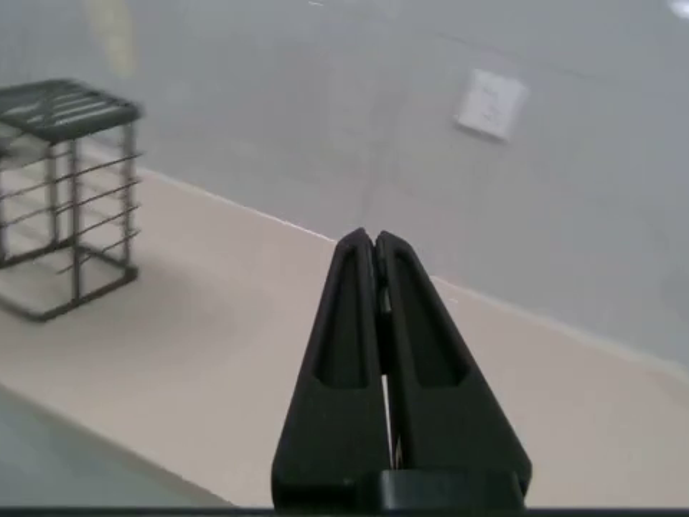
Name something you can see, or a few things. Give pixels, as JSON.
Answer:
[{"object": "rack", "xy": [53, 187]}]

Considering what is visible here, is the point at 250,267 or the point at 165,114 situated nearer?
the point at 250,267

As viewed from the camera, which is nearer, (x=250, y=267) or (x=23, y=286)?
(x=23, y=286)

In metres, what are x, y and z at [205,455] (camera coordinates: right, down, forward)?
(-0.120, 0.170, 0.396)

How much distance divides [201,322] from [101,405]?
159 millimetres

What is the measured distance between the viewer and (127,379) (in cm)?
46.5

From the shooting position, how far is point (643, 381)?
582 millimetres

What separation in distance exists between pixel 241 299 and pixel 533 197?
1.630 feet

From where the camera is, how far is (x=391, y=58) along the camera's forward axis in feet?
2.428

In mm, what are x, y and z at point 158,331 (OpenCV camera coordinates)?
(-219, 86, 543)

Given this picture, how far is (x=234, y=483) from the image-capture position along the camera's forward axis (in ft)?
1.237

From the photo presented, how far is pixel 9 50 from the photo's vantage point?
3.039 ft

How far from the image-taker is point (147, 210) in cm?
81.4

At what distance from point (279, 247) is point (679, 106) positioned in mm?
638

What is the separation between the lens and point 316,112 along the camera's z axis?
2.646ft

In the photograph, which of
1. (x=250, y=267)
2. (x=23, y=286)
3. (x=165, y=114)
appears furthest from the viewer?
(x=165, y=114)

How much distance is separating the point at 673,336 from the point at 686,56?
44.8cm

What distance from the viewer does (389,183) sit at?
822mm
